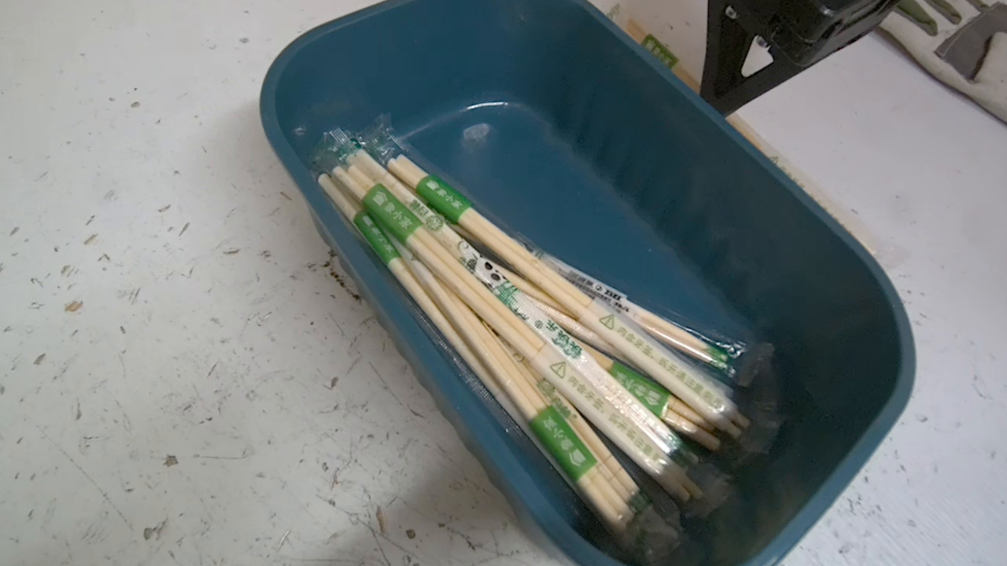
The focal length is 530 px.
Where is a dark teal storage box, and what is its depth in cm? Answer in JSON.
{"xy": [537, 108], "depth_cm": 31.0}
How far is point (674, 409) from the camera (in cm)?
22.9
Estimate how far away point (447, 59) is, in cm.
29.2
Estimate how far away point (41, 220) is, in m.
0.239
